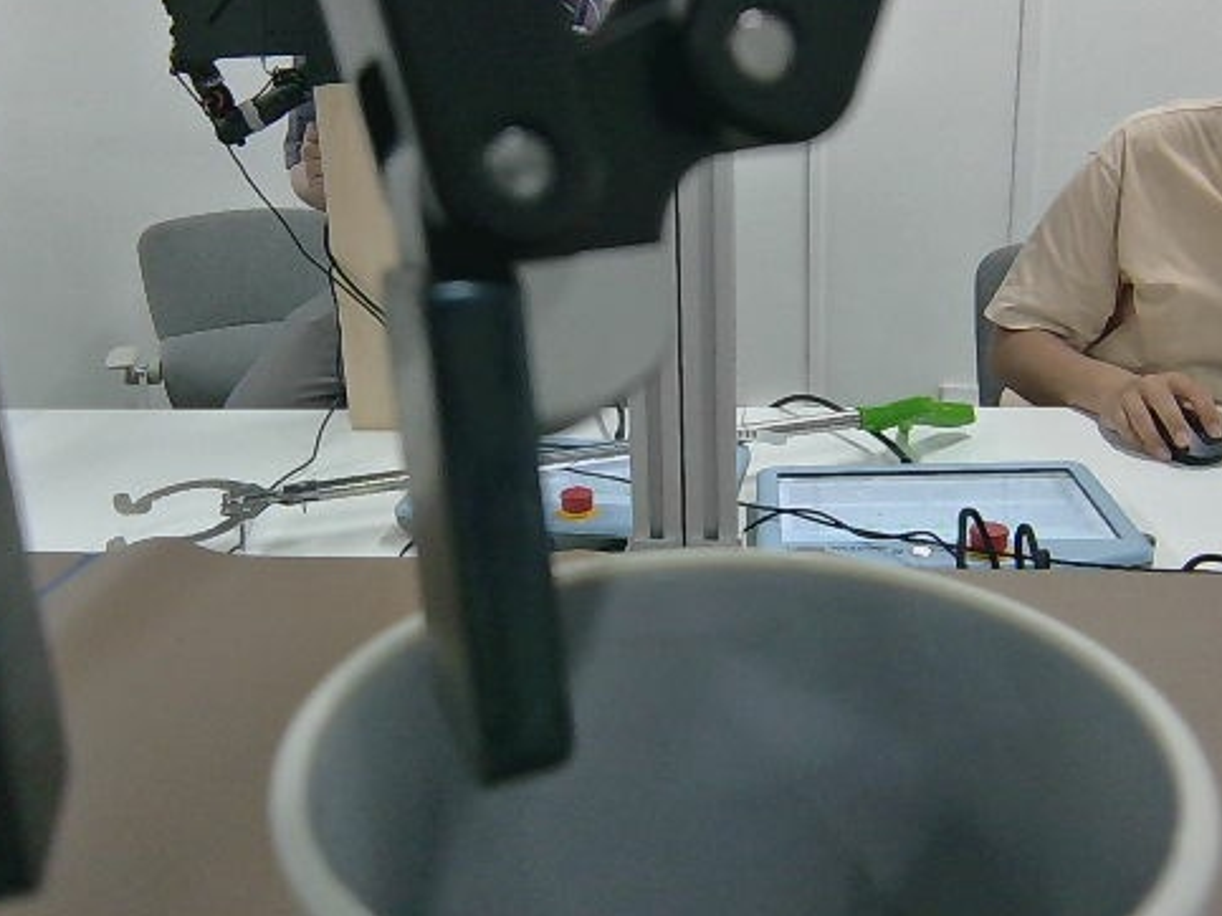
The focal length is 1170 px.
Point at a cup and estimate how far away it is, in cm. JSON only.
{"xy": [871, 793], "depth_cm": 15.0}
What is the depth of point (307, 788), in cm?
10.7
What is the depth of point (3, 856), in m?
0.091
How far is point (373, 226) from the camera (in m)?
1.313
